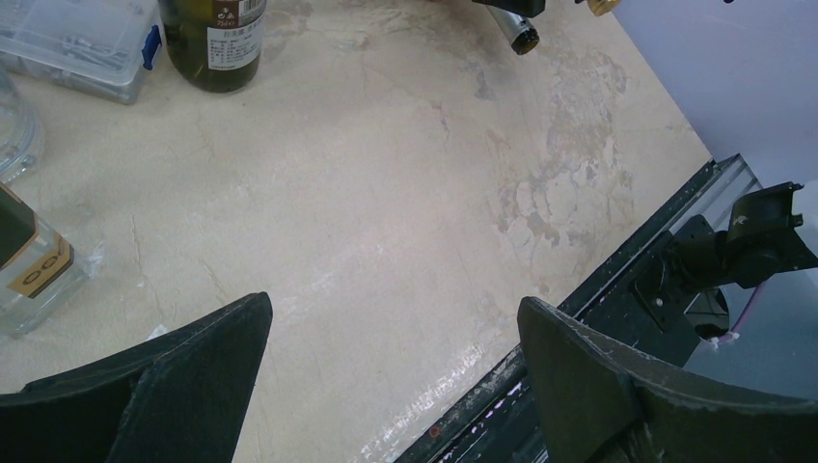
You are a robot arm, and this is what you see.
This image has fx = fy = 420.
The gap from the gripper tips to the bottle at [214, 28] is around 26.1 centimetres.
